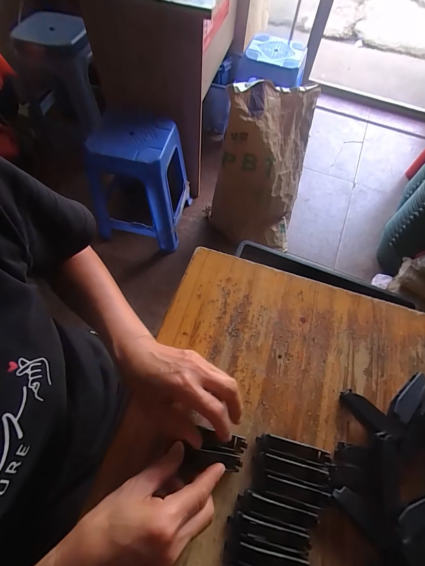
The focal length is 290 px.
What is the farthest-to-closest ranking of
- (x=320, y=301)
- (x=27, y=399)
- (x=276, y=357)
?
(x=320, y=301), (x=276, y=357), (x=27, y=399)

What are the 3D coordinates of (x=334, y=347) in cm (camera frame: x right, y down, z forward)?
(15.7, 8.3, 36.7)

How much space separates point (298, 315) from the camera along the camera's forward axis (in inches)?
15.11

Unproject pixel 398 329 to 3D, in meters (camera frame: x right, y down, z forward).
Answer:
(0.248, 0.061, 0.380)

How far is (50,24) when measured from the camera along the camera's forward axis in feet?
3.582

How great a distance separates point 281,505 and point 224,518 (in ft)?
0.191

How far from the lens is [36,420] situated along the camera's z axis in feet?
0.759

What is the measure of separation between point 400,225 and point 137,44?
47.35 inches

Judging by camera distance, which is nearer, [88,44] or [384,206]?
[88,44]

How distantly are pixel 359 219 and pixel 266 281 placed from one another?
4.389 feet

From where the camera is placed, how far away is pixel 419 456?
11.79 inches

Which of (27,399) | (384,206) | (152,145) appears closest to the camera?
(27,399)

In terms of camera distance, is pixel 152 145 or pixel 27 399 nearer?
pixel 27 399

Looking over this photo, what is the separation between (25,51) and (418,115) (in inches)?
89.42

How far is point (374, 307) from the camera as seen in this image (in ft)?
1.289

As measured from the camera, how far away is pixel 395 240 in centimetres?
119.2

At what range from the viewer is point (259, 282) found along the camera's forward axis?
404 millimetres

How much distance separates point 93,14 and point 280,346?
1284mm

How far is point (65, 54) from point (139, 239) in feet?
2.472

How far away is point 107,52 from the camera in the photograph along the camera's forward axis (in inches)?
42.37

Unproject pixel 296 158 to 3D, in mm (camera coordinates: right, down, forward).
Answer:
(333, -493, 1129)

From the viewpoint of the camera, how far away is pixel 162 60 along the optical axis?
39.95 inches

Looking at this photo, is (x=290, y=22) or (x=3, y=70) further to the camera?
(x=290, y=22)
